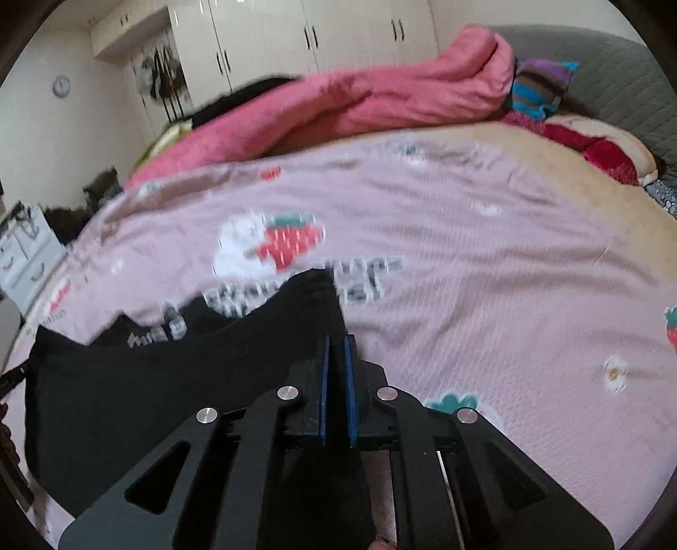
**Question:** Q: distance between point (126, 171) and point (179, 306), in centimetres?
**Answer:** 295.3 cm

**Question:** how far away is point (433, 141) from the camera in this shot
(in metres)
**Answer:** Approximately 0.443 m.

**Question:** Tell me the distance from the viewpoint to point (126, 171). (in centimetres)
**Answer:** Somewhere near 194.8 cm.

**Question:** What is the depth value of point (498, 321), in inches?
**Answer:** It's about 6.4 in away.

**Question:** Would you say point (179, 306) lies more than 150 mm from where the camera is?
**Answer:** yes

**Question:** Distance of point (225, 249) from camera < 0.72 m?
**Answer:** yes

